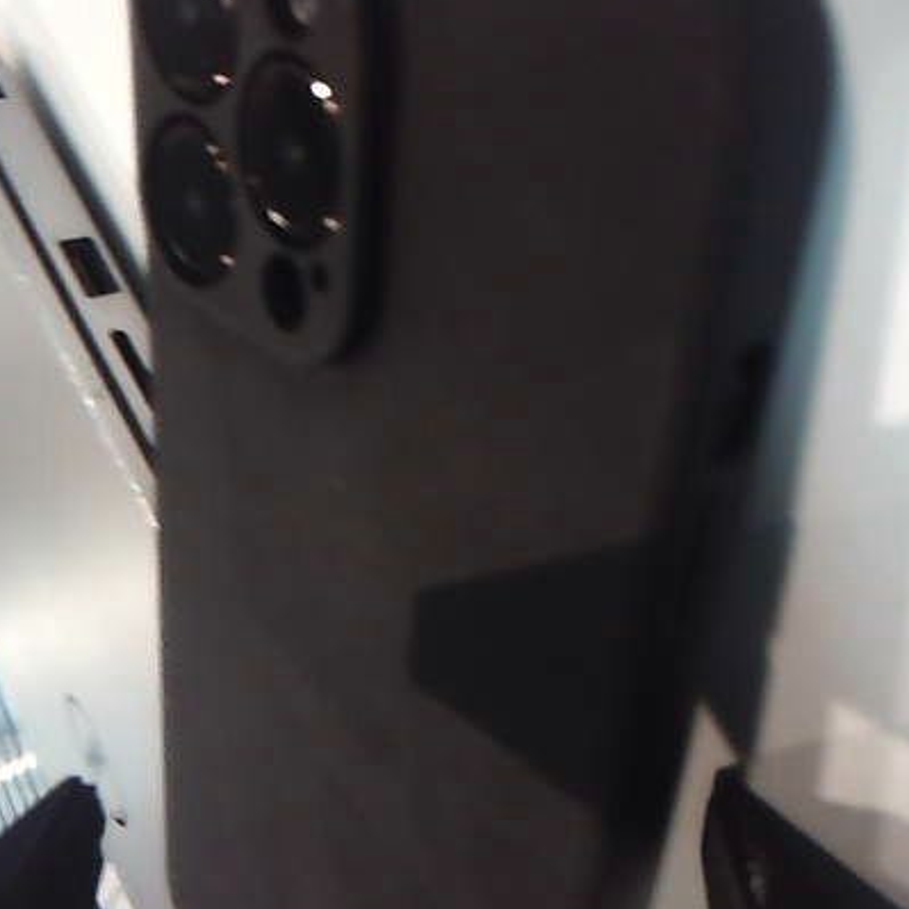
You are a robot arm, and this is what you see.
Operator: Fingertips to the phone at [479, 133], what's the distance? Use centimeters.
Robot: approximately 6.2 centimeters
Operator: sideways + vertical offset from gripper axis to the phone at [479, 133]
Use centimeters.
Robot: right 0.7 centimeters, up 6.0 centimeters
